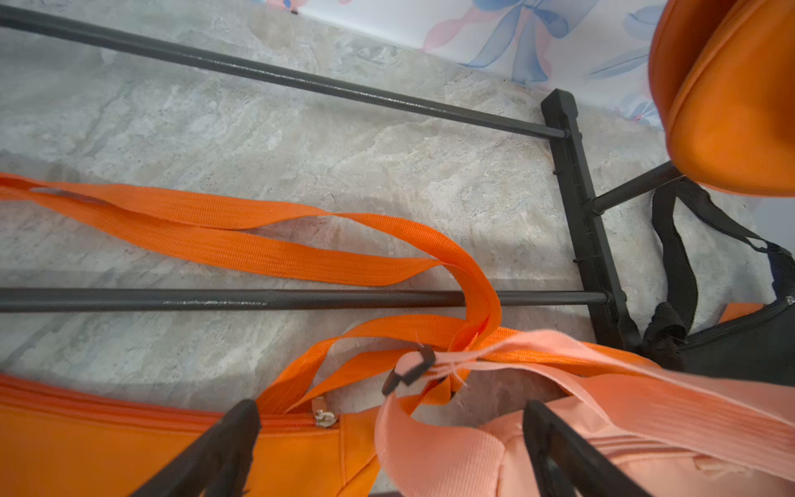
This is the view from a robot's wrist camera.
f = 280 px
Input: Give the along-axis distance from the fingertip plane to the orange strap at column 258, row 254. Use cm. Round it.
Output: 12 centimetres
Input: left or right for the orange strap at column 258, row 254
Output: left
